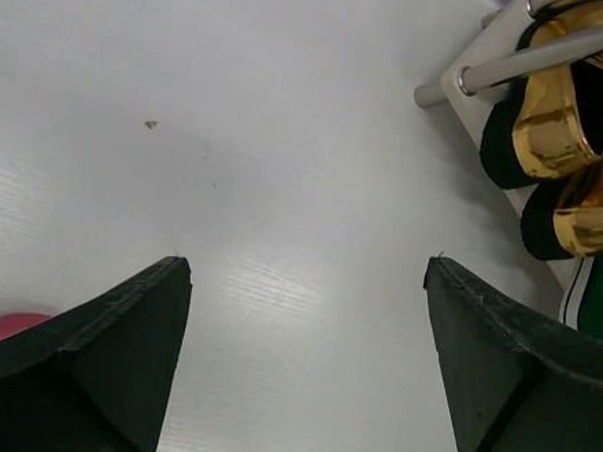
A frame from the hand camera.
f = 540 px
Which is more close to camera, point (7, 59) or point (0, 443)? Answer in JSON.
=> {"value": "point (0, 443)"}
I need the depth offset of point (300, 14) relative to point (28, 293), please. Measure in millimetres. Roughly is fine. Answer in JSON.
=> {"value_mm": 123}
how far away is point (7, 59) from point (129, 71)
Measure in millimetres. Roughly is fine. Answer in JSON.
=> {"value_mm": 82}
